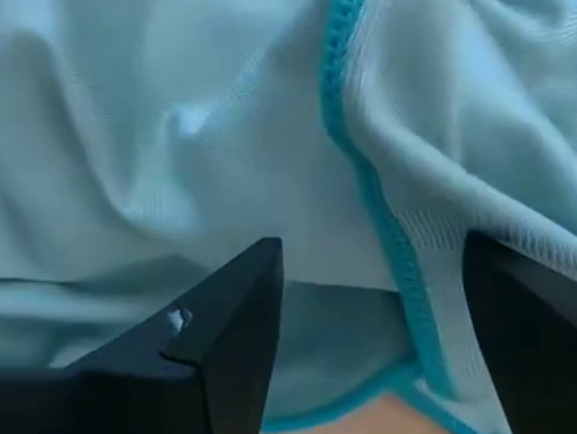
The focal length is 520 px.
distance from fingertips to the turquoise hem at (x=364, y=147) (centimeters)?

2.8 centimeters

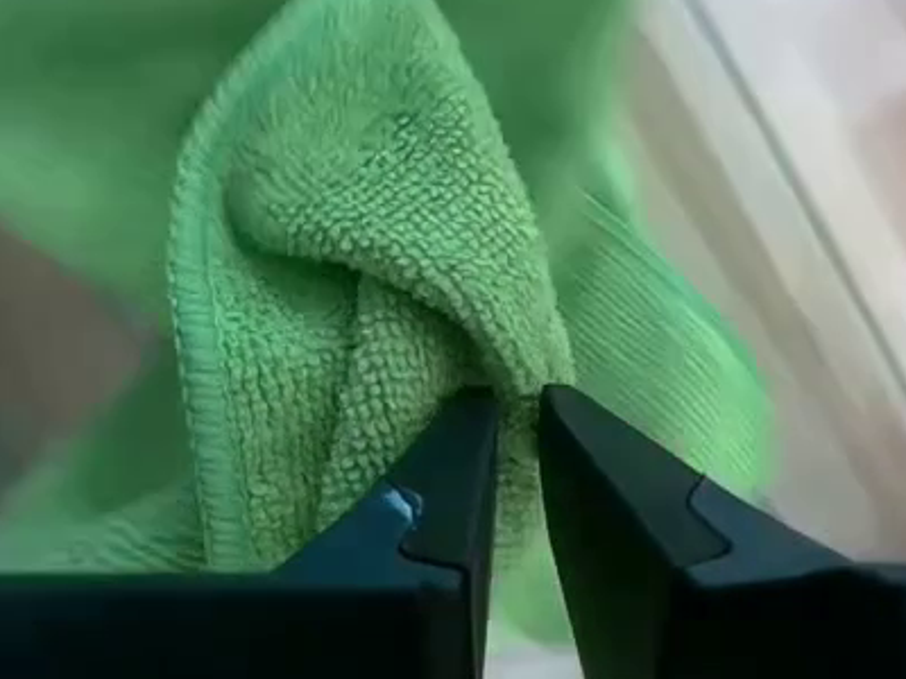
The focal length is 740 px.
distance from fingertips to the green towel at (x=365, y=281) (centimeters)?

3.3 centimeters

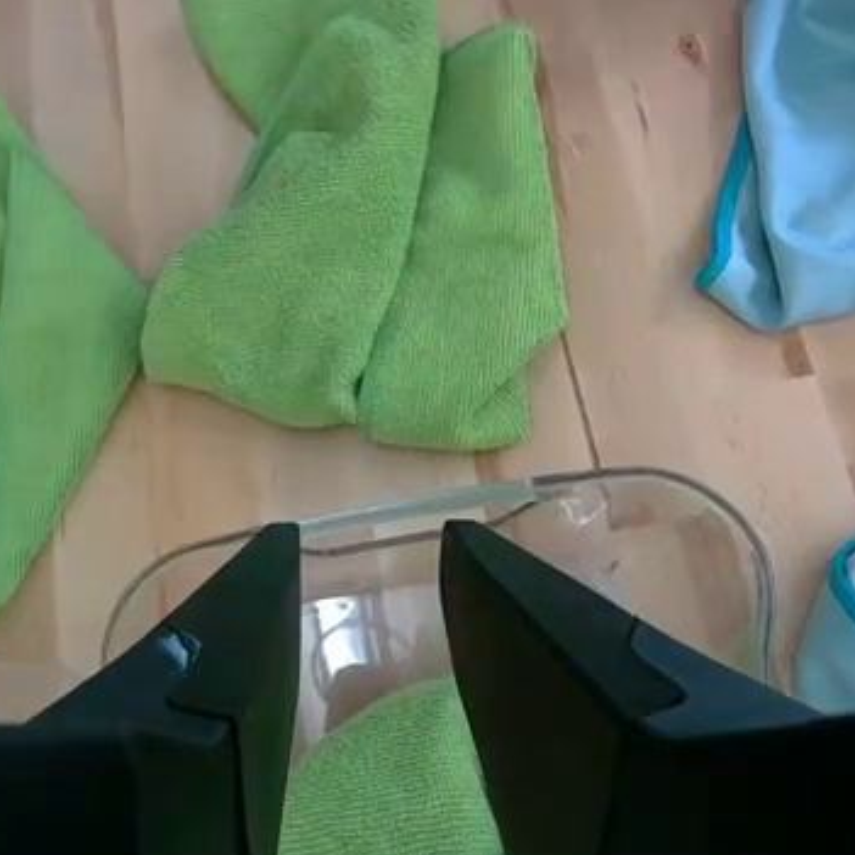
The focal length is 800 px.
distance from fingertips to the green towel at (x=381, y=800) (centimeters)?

14.7 centimeters

